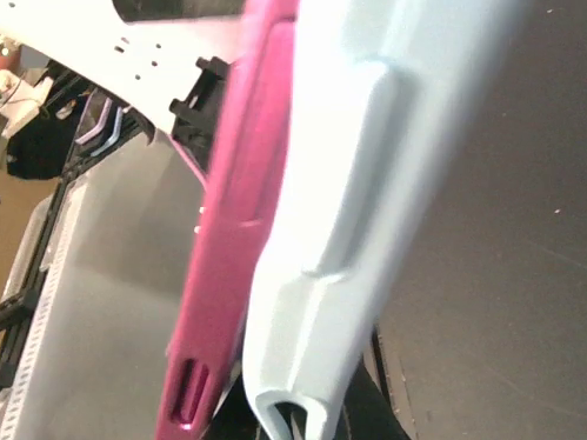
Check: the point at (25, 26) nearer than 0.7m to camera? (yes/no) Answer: yes
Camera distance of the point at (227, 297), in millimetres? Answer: approx. 74mm
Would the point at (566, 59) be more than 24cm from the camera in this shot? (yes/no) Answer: yes
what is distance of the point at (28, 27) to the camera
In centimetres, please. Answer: approx. 36.1cm
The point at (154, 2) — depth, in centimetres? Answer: approx. 9.9cm
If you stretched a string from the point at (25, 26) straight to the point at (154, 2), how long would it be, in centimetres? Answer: approx. 33.8cm
